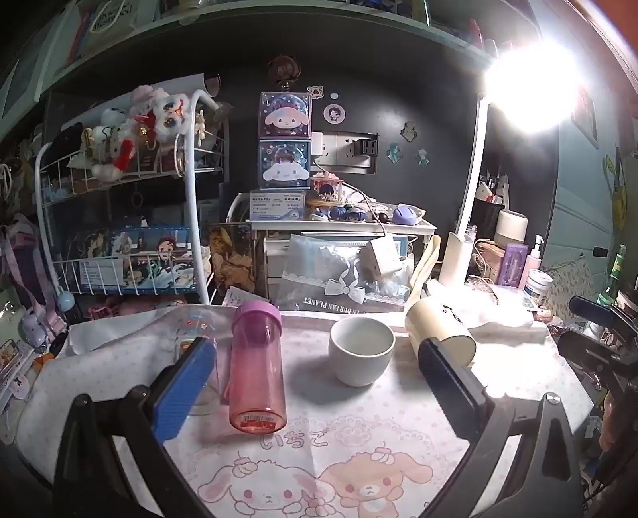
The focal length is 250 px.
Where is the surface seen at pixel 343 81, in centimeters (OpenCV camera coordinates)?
(6.2, -44.0, 44.8)

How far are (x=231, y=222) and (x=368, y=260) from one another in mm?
239

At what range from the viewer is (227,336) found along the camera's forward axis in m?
0.343

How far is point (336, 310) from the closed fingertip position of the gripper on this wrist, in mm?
274

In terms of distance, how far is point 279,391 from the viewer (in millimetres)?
227

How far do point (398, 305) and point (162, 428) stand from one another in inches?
15.76

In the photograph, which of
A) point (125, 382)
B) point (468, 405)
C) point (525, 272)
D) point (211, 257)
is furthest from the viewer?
point (525, 272)

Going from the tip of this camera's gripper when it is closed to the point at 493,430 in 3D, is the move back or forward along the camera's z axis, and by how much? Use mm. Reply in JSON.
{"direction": "back", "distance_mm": 84}

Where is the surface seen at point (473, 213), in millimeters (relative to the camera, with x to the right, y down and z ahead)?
(455, -159, 595)

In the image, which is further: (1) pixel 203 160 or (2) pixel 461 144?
(2) pixel 461 144

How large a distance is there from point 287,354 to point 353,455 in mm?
176

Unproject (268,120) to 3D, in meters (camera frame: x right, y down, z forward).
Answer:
(-0.079, -0.238, 0.337)

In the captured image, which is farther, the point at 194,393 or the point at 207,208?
the point at 207,208

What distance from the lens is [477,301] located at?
44.2cm

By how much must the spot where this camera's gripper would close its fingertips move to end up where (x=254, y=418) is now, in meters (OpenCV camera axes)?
(-0.060, 0.110, 0.068)

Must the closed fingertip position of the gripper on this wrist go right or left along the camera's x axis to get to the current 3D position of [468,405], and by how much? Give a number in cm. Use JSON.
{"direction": "right", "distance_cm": 5.2}

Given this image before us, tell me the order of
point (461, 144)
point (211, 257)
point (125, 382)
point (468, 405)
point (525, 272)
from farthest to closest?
1. point (461, 144)
2. point (525, 272)
3. point (211, 257)
4. point (125, 382)
5. point (468, 405)

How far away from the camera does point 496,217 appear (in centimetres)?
53.6

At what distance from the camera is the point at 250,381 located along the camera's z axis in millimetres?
226

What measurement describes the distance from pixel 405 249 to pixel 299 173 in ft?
0.764

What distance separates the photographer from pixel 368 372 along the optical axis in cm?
25.8

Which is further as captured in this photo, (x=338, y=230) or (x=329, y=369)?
(x=338, y=230)

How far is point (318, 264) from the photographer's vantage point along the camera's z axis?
394 mm

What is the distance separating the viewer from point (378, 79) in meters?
0.451

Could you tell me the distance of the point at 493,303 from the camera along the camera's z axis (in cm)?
41.7

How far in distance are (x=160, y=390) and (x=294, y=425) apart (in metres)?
0.208

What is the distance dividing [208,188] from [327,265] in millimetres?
339
